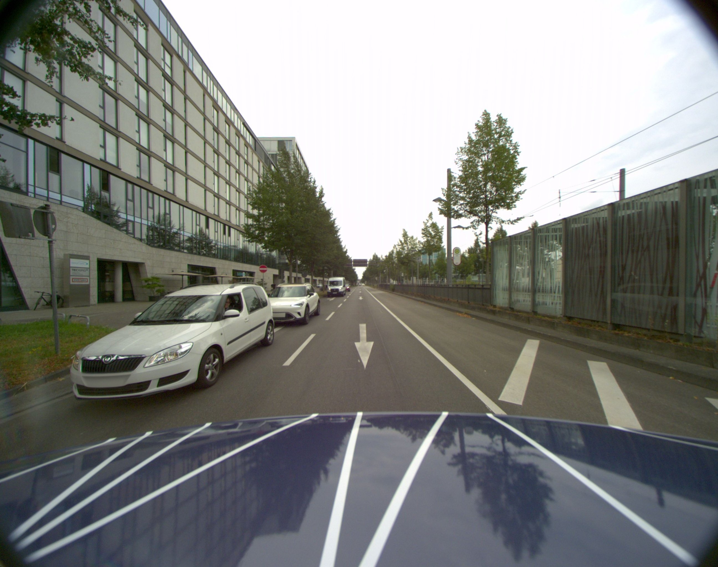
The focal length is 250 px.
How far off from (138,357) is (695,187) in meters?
8.55

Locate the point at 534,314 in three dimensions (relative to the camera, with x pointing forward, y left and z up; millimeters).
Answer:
(7704, -5310, -861)

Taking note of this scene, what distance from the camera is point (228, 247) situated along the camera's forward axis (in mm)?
36548

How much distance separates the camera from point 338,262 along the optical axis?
39495mm

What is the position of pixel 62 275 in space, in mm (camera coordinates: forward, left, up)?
(15984, 18897, 690)

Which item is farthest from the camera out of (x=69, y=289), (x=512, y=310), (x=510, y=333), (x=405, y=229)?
(x=405, y=229)

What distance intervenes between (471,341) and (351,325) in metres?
4.52

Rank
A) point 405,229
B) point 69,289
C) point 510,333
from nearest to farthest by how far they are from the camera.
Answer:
point 510,333 < point 69,289 < point 405,229

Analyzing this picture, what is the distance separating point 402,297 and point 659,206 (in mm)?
21928

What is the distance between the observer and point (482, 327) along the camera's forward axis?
353 inches

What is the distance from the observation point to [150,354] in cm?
335

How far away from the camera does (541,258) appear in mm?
7319

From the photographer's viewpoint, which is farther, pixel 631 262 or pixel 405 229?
pixel 405 229

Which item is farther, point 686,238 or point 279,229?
point 279,229

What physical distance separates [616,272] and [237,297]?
7993mm

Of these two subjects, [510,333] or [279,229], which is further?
[279,229]

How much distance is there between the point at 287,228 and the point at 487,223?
525 inches

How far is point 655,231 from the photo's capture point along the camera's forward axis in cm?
461

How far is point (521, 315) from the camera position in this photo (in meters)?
8.79

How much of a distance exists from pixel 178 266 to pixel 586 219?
31.6 meters

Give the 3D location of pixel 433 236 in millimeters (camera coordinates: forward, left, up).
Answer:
(19818, -5724, 3899)

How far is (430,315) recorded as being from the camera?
12.3 metres

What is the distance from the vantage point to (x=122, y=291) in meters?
20.9
